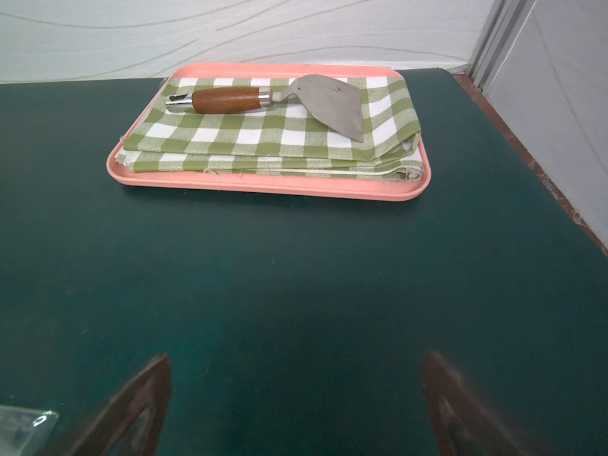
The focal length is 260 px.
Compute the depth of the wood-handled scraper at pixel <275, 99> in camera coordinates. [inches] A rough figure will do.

12 in

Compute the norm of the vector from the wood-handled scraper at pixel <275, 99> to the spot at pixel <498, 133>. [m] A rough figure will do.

0.27 m

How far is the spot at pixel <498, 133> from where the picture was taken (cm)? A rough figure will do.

31 cm

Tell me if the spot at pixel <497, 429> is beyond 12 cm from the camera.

No

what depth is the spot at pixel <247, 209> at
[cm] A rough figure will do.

23 cm

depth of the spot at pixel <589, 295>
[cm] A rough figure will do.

20 cm

